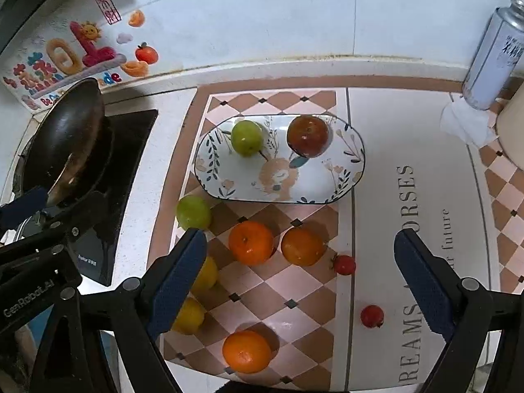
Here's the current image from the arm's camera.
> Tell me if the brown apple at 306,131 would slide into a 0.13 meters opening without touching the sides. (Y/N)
Y
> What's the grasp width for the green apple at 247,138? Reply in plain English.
The true width of the green apple at 247,138 is 0.053 meters.
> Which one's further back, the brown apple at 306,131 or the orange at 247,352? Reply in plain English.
Ranking the brown apple at 306,131 and the orange at 247,352 by depth, the farther comes out as the brown apple.
